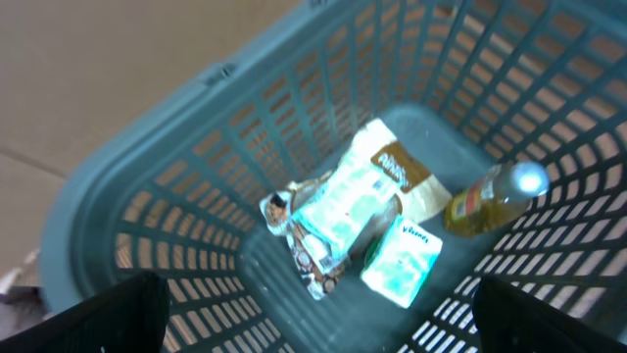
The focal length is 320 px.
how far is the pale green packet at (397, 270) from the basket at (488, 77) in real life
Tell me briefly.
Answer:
Roughly 23.8 cm in a straight line.
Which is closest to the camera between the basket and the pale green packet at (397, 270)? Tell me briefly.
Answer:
The pale green packet.
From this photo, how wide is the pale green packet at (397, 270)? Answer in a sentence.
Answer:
That'd be about 5.1 cm.
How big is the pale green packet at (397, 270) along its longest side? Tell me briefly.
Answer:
Maybe 7.4 cm.
